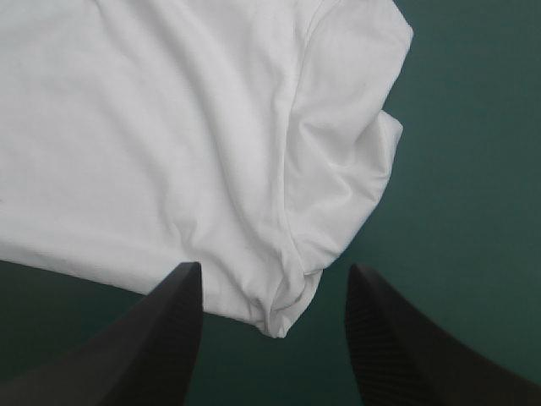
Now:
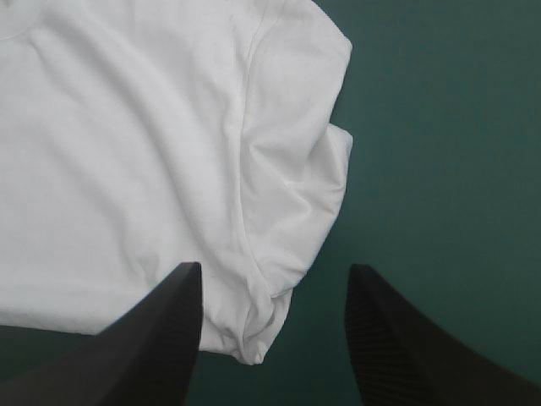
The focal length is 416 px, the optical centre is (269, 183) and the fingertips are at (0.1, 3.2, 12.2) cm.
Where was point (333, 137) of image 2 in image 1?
[384, 124]
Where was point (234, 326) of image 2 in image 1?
[264, 297]
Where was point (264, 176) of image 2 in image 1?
[309, 155]
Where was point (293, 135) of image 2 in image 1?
[344, 118]
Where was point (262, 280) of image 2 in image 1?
[296, 256]
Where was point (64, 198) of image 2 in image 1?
[110, 154]
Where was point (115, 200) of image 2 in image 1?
[159, 162]
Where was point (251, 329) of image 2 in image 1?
[280, 302]
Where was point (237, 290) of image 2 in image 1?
[270, 263]
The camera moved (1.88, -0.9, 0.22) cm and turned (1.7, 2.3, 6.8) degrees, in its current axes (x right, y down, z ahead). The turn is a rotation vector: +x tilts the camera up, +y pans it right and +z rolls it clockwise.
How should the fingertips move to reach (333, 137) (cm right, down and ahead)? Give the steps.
Match in image 1: (384, 124)
Lens distortion: small
Corrected for the turn = (384, 124) rotated by (-1.7, -2.3, -6.8) degrees = (359, 125)
Shift in x = 359 - 333 = 26 px
Pixels from centre = 359 - 269 = 90 px
Depth = (focal length · move right - pixels from centre · move ahead) / shift = (416 · 1.88 - 90 · 0.22) / 26 = (782.08 - 19.8) / 26 = 762.28 / 26 = 29.3 cm
Right of the camera = (x - centre x) · depth / focal length = (333 - 269) · 29.3 / 416 = 4.5 cm
Down from the camera = (y - centre y) · depth / focal length = (137 - 183) · 29.3 / 416 = -3.2 cm
From the fingertips = (right, down, depth) - fingertips = (4.5, -3.2, 29.3) - (0.1, 3.2, 12.2) = (4.4, -6.4, 17.1) cm
Between the fingers? no
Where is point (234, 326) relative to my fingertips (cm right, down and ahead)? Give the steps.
Match in image 1: (264, 297)
Lens distortion: small
Corrected for the turn = (264, 297) rotated by (-1.7, -2.3, -6.8) degrees = (262, 311)
Shift in x = 262 - 234 = 28 px
Pixels from centre = 262 - 269 = -7 px
Depth = (focal length · move right - pixels from centre · move ahead) / shift = (416 · 1.88 - (-7) · 0.22) / 28 = (782.08 - (-1.54)) / 28 = 783.62 / 28 = 28.0 cm
Right of the camera = (x - centre x) · depth / focal length = (234 - 269) · 28.0 / 416 = -2.4 cm
Down from the camera = (y - centre y) · depth / focal length = (326 - 183) · 28.0 / 416 = 9.6 cm
From the fingertips = (right, down, depth) - fingertips = (-2.4, 9.6, 28.0) - (0.1, 3.2, 12.2) = (-2.5, 6.4, 15.8) cm
Between the fingers? no
